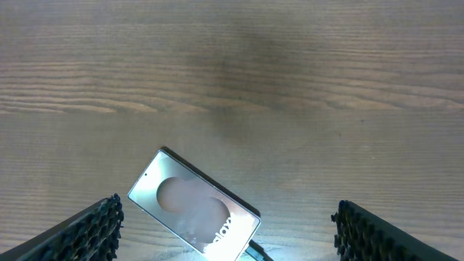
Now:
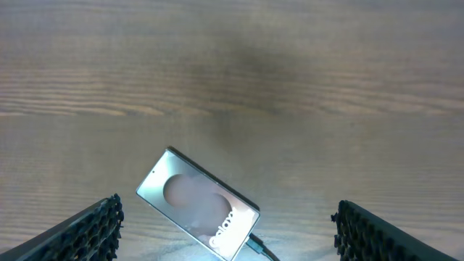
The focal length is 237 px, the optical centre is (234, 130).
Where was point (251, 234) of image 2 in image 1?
[251, 241]
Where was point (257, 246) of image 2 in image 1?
[257, 254]
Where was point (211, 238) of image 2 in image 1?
[208, 245]
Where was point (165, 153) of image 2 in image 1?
[158, 154]
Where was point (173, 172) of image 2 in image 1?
[167, 175]
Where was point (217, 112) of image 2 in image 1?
[214, 108]
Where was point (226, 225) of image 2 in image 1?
[224, 231]
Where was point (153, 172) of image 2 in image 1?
[145, 174]
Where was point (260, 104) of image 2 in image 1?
[261, 99]
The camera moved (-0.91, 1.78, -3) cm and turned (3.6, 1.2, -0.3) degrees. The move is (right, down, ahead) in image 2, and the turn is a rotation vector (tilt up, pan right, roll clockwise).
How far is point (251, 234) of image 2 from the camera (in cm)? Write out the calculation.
Same point in image 1: (251, 241)
Lens distortion: small
Corrected for the turn = (251, 241) rotated by (-3.6, -1.2, 0.3) degrees = (246, 260)
Shift in y = 260 − 234 = 26 px
Pixels from centre = 260 − 130 = 130 px
Depth = (focal length × move down − pixels from centre × move ahead) / shift = (237 × 1.78 − 130 × (-3)) / 26 = (421.86 − (-390)) / 26 = 811.86 / 26 = 31.2 cm
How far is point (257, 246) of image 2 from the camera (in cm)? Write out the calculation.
Same point in image 1: (257, 254)
Lens distortion: small
Corrected for the turn = (257, 254) rotated by (-3.6, -1.2, 0.3) degrees = (252, 273)
Shift in y = 273 − 246 = 27 px
Pixels from centre = 273 − 130 = 143 px
Depth = (focal length × move down − pixels from centre × move ahead) / shift = (237 × 1.78 − 143 × (-3)) / 27 = (421.86 − (-429)) / 27 = 850.86 / 27 = 31.5 cm
